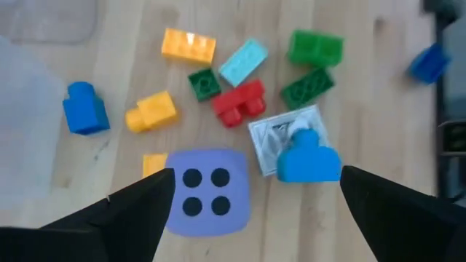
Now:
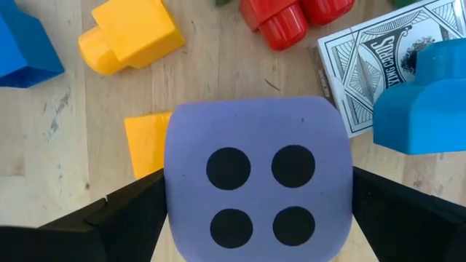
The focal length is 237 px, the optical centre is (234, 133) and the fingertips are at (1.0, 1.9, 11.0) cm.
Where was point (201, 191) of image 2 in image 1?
[179, 188]
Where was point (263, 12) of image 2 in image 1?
[220, 110]
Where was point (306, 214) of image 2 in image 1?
[226, 199]
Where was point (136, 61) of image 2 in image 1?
[154, 126]
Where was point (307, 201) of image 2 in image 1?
[227, 193]
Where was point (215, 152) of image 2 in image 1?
[187, 170]
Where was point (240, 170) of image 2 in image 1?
[197, 179]
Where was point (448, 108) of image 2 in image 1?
[302, 159]
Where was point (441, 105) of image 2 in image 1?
[299, 158]
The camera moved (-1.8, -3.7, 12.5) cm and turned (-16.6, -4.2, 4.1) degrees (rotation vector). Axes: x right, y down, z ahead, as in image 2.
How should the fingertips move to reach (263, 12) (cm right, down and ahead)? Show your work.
In image 1: (220, 110)
Lens distortion: small
With the camera's turn undone = (220, 110) rotated by (16.6, 4.2, -4.1) degrees = (233, 37)
Shift in x = 233 − 263 = -30 px
Pixels from centre = 233 − 234 = -1 px
Depth = (focal length × move right − pixels from centre × move ahead) / shift = (237 × (-1.8) − (-1) × 12.5) / (-30) = (-426.6 − (-12.5)) / (-30) = -414.1 / (-30) = 13.8 cm
Right of the camera = (x − centre x) × depth / focal length = (263 − 234) × 13.8 / 237 = 1.7 cm
Down from the camera = (y − centre y) × depth / focal length = (12 − 133) × 13.8 / 237 = -7.0 cm
Offset = (right, down, depth) − fingertips = (1.7, -7.0, 13.8) − (1.0, 1.9, 11.0) = (0.7, -8.9, 2.8) cm
Would closing now pinch that exact spot? no
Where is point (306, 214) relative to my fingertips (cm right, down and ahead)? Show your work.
In image 1: (226, 199)
Lens distortion: small
With the camera's turn undone = (226, 199) rotated by (16.6, 4.2, -4.1) degrees = (246, 129)
Shift in y = 129 − 214 = -85 px
Pixels from centre = 129 − 133 = -4 px
Depth = (focal length × move down − pixels from centre × move ahead) / shift = (237 × (-3.7) − (-4) × 12.5) / (-85) = (-876.9 − (-50)) / (-85) = -826.9 / (-85) = 9.7 cm
Right of the camera = (x − centre x) × depth / focal length = (306 − 234) × 9.7 / 237 = 2.9 cm
Down from the camera = (y − centre y) × depth / focal length = (214 − 133) × 9.7 / 237 = 3.3 cm
Offset = (right, down, depth) − fingertips = (2.9, 3.3, 9.7) − (1.0, 1.9, 11.0) = (1.9, 1.4, -1.3) cm
Would closing now pinch that exact spot? yes
